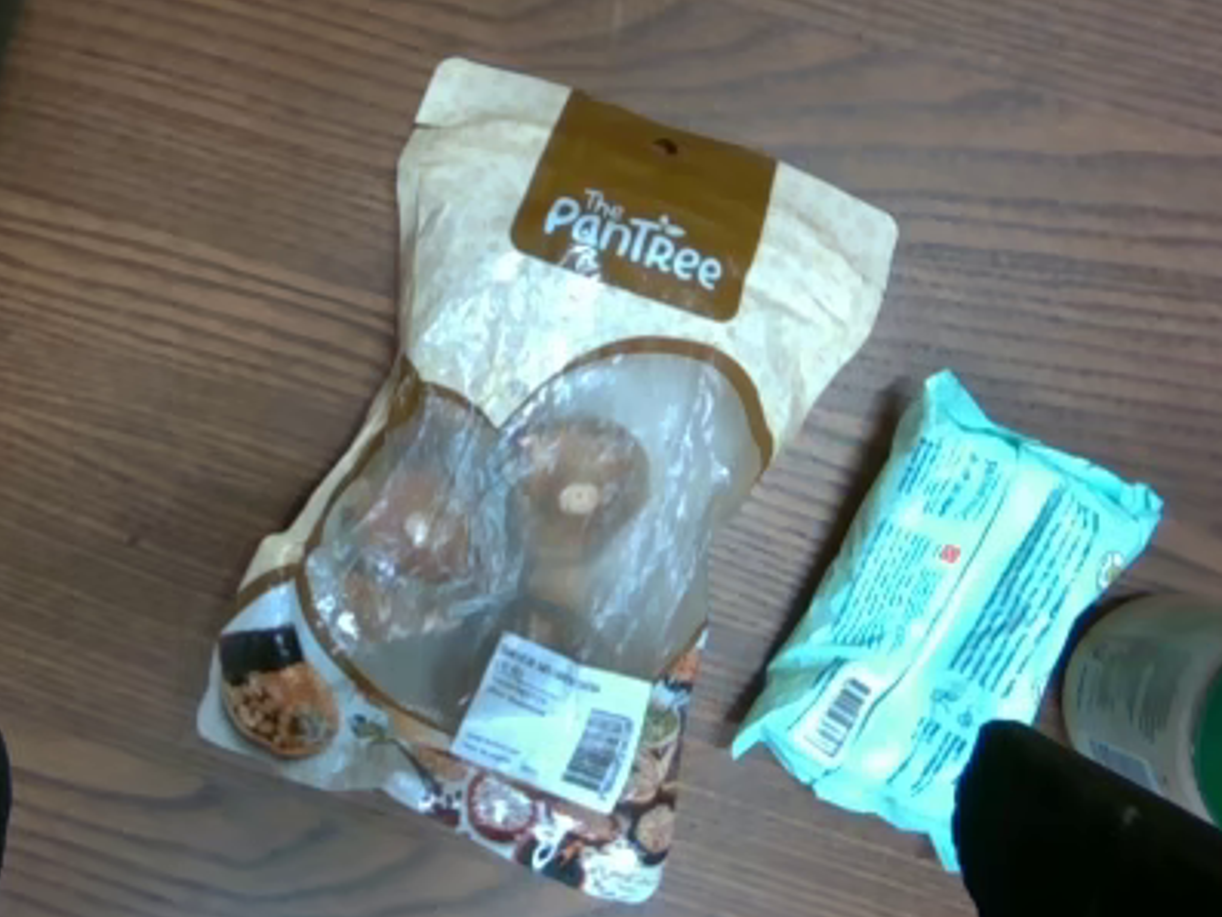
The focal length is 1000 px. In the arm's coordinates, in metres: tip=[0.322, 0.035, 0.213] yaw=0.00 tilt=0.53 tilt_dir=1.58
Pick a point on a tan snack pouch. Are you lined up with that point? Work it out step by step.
Tan snack pouch: at (641, 275)
Spot straight below the gripper: (469, 583)
Gap right in the picture ≈ 0.048 m
Gap up in the picture ≈ 0.089 m
Picture right, in the arm's axes = (cos(yaw), sin(yaw)) = (cos(0.00), sin(0.00)) = (1.000, 0.000)
Picture up, in the arm's axes = (-sin(yaw), cos(yaw)) = (0.000, 1.000)
Move = gap right × picture right + gap up × picture up = 0.048 × (1.000, 0.000) + 0.089 × (0.000, 1.000) = (0.048, 0.089) m
New position = tip + move = (0.322, 0.035) + (0.048, 0.089) = (0.370, 0.124) m
Length of the move = √(0.048² + 0.089²) = 0.101 m
Lined up (within 0.02 m)? 0.101 ≥ 0.02, so no
